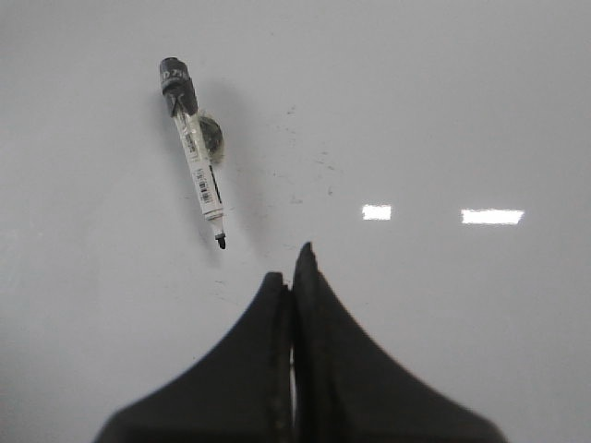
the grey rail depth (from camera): no grey rail in this image
marker in frame: YES
camera range to the surface at <548, 208>: 315 mm
